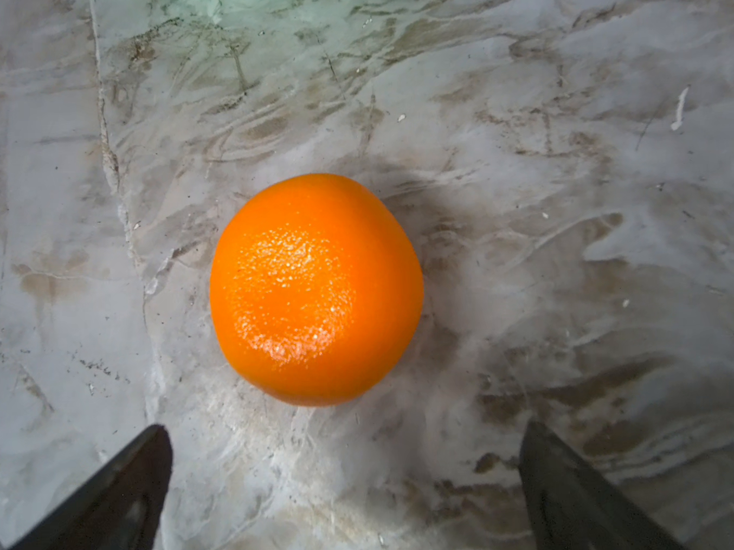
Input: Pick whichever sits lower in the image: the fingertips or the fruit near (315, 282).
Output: The fingertips
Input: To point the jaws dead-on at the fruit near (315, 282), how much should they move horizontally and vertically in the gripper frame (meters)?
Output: 0.010 m left / 0.025 m up
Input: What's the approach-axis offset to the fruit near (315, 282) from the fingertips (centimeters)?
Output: About 3.4 cm
